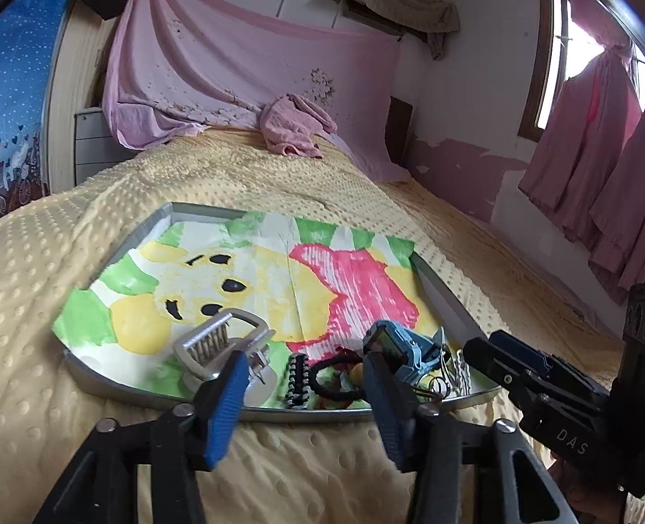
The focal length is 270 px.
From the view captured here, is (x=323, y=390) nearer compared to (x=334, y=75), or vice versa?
(x=323, y=390)

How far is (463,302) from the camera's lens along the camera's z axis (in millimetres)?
363

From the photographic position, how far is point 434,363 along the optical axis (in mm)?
194

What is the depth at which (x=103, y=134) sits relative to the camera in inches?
33.25

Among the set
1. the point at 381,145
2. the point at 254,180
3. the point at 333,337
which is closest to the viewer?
the point at 333,337

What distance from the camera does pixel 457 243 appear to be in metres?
0.828

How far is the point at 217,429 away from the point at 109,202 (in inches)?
14.39

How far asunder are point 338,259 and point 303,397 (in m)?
0.203

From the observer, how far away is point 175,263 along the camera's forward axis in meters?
0.245

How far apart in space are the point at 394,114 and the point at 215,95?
3.642ft

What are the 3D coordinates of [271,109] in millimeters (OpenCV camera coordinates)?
(-218, -697, 1096)

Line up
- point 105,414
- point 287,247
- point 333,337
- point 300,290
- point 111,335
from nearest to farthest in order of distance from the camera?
1. point 105,414
2. point 111,335
3. point 333,337
4. point 300,290
5. point 287,247

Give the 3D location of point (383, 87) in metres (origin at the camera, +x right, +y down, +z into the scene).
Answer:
(0.404, -1.132, 1.478)

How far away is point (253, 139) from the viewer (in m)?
1.062

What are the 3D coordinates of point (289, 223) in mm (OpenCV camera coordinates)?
(-40, -48, 341)

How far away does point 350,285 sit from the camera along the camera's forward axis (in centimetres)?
31.2

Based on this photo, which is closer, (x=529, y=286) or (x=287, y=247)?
(x=287, y=247)

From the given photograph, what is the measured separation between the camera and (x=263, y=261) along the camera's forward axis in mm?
297

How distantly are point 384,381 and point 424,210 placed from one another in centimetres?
111.3

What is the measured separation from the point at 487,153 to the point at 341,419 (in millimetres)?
1416

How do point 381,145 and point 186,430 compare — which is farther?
point 381,145

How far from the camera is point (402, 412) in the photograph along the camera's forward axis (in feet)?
0.239

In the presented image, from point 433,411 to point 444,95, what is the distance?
1.844 m
